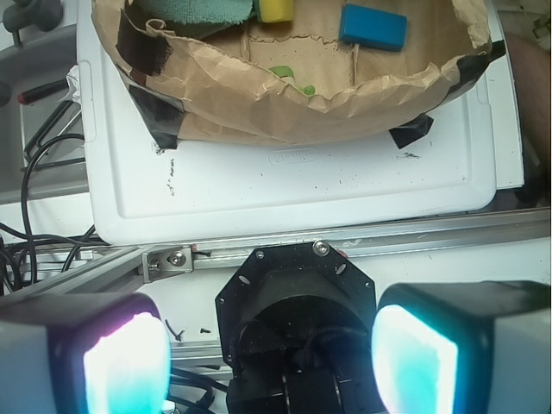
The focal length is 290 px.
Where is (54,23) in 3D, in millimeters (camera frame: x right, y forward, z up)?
(-241, 298, 217)

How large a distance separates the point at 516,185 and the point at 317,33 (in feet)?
0.89

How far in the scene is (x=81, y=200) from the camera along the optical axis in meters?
0.30

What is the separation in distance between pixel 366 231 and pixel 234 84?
0.20m

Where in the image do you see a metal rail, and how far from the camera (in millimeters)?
[413,237], 290 millimeters

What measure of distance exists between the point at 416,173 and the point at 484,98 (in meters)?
0.12

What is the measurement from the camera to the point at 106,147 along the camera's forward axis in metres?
0.29

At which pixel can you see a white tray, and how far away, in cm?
[285,185], 29.3 cm

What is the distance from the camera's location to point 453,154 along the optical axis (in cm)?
29.2

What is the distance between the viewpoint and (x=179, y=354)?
11.58 inches

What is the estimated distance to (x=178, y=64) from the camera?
0.518 feet

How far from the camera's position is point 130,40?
0.16m

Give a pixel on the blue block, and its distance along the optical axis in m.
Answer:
(373, 27), 0.272 m

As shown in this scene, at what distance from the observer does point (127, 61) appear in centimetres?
16.3

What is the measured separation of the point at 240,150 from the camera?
29.3cm

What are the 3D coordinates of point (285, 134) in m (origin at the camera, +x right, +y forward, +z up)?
(0.015, 0.188, 0.050)

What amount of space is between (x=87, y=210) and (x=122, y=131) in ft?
0.30
